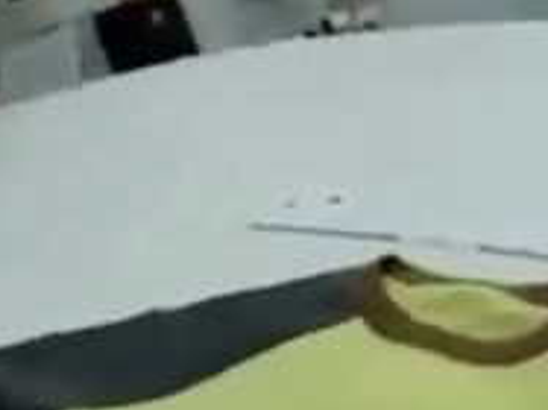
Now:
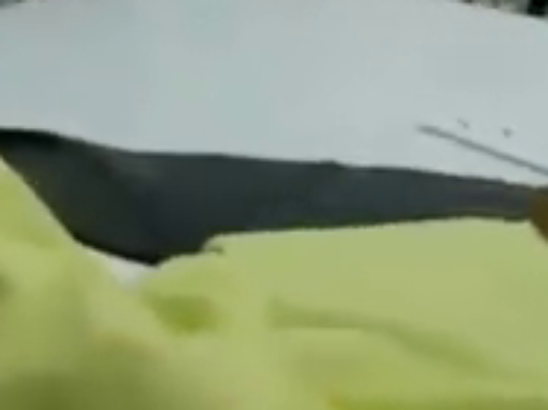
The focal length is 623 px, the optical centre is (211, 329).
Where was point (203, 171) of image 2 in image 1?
[41, 354]
